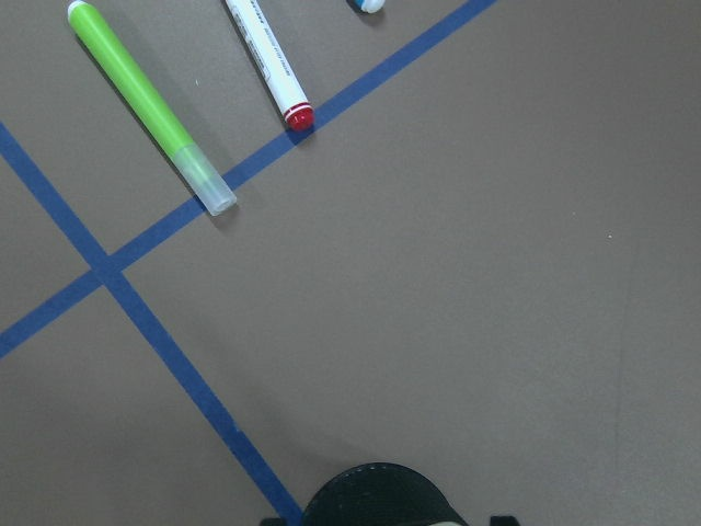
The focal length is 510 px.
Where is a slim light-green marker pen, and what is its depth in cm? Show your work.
Pixel: (85, 21)
Endpoints: (137, 114), (160, 97)
Apparent span = sqrt((160 - 137)^2 + (114 - 97)^2) = 29 px
Actual span ≈ 1.4 cm
Distance from the camera = focal length * actual span / apparent span = 510 * 1.4 / 29 = 24.6 cm
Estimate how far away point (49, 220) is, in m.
0.256
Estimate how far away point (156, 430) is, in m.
0.248
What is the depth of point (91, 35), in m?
0.260
